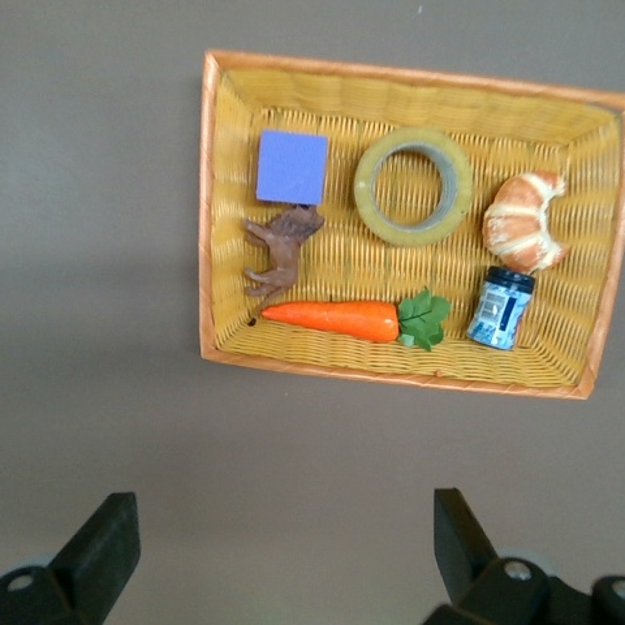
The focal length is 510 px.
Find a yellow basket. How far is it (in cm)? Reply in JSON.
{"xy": [513, 126], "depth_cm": 48.4}
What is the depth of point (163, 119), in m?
0.507
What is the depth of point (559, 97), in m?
0.436
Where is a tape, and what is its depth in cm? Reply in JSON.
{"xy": [429, 142], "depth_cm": 46.3}
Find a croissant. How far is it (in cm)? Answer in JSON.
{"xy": [516, 233], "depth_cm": 48.0}
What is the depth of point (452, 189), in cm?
47.7
